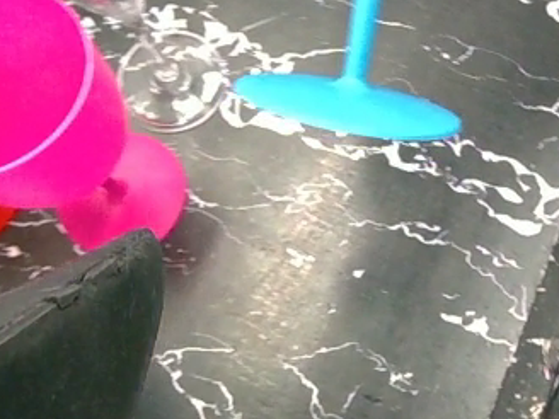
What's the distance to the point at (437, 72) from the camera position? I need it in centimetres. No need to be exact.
roughly 44 cm
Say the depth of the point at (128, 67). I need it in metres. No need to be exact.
roughly 0.47 m
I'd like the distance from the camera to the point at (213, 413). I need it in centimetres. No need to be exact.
roughly 41 cm
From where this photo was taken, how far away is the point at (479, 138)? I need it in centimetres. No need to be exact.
roughly 43 cm
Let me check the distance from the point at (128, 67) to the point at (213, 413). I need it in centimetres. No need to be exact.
roughly 21 cm
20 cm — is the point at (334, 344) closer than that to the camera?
no
